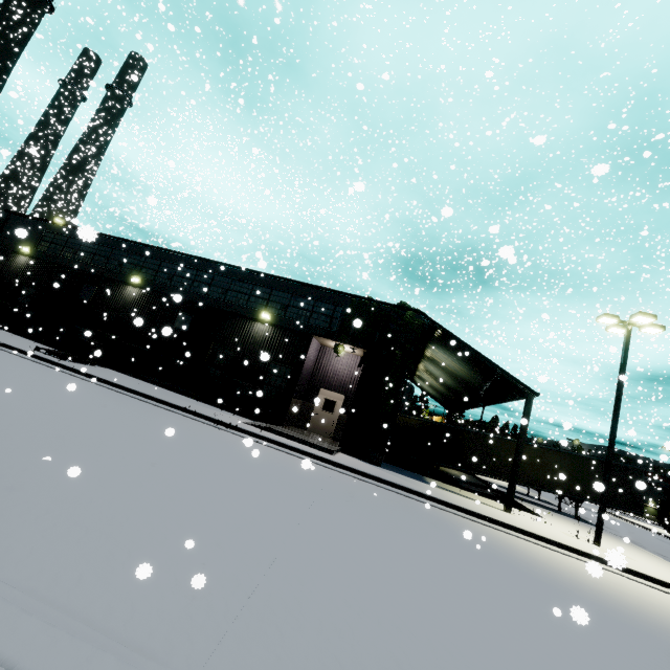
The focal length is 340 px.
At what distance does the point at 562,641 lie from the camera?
517 cm

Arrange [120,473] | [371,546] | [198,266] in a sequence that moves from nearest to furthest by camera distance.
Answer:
[120,473] < [371,546] < [198,266]

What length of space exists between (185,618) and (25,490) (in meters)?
3.07

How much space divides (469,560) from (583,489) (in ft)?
62.6

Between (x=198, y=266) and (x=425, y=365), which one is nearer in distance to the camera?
(x=198, y=266)

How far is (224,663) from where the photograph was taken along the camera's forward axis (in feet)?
9.30

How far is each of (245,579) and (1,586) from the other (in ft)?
7.56

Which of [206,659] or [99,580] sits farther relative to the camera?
[99,580]

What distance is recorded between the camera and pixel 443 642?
413 cm

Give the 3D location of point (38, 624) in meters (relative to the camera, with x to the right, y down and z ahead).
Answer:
(-2.02, 1.97, 2.28)

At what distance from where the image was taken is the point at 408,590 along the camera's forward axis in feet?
17.0

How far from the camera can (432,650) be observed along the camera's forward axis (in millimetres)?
3910

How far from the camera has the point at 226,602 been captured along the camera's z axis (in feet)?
11.7

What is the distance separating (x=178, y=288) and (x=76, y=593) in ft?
63.1

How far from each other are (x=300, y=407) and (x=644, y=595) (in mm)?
14763

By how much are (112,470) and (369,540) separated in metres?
5.00

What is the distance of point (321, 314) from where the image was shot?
60.3 feet

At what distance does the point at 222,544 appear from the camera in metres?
4.70

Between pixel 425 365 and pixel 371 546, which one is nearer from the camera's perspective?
pixel 371 546

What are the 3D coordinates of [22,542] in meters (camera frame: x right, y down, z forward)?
(-3.23, 2.15, 3.47)

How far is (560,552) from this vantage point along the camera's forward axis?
36.9 ft

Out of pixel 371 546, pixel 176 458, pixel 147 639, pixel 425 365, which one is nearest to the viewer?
pixel 147 639

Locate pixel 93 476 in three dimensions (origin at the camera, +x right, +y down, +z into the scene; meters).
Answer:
(-3.98, 2.34, 5.53)
